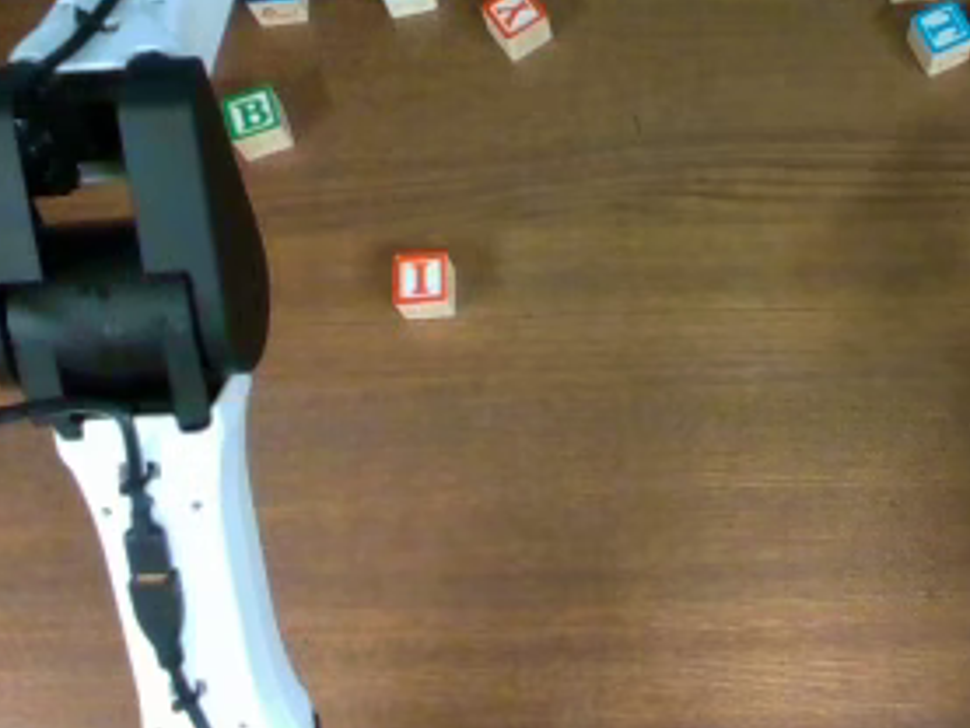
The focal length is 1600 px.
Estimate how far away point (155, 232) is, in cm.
56.7
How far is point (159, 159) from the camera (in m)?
0.56
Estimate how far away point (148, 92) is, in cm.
55.7
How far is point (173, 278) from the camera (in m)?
0.58
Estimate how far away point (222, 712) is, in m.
0.65
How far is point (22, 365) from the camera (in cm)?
58.0
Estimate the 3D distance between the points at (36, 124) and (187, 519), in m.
0.16
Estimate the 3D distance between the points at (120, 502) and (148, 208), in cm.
12.6
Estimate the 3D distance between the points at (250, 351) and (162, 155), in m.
0.09
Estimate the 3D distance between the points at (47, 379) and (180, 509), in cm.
7.3
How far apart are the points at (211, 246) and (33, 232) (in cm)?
6.3
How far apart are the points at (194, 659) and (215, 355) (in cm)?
14.4
